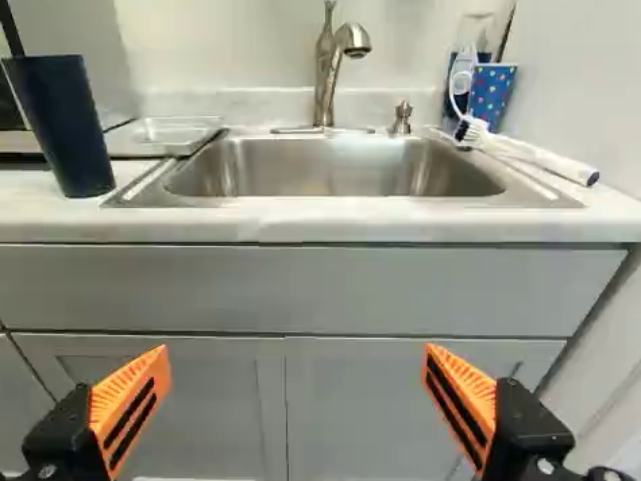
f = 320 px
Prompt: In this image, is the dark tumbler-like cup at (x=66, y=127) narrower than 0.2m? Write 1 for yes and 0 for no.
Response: 1

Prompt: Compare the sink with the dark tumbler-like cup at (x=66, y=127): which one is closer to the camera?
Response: The dark tumbler-like cup.

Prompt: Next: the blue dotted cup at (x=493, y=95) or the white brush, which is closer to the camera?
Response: The white brush.

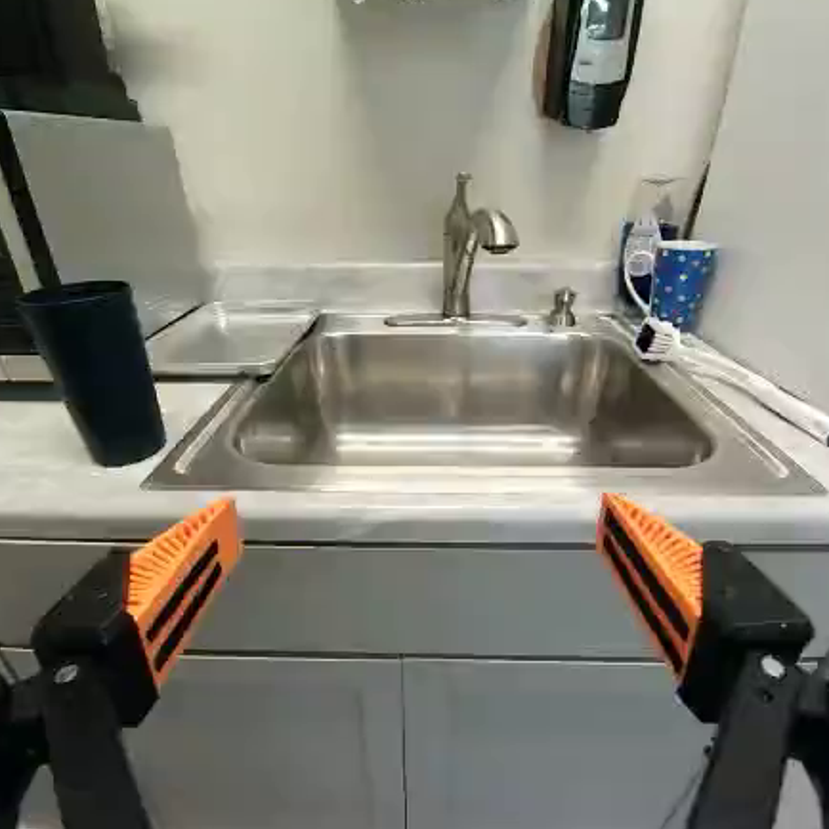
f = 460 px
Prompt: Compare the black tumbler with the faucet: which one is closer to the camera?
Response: The black tumbler.

